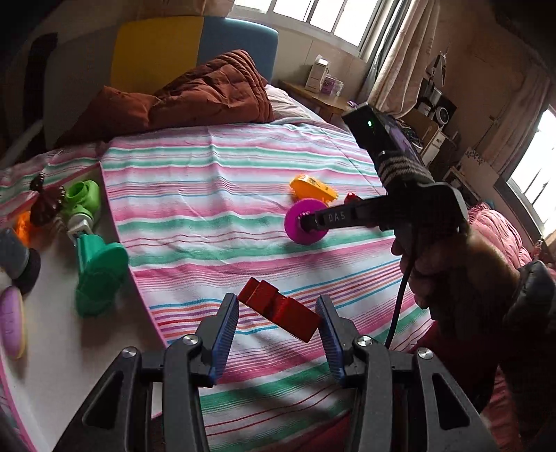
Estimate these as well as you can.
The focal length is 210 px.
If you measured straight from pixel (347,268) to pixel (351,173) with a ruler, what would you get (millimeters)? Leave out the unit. 266
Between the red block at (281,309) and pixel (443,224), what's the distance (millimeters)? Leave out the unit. 111
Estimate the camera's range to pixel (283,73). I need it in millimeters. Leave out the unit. 1021
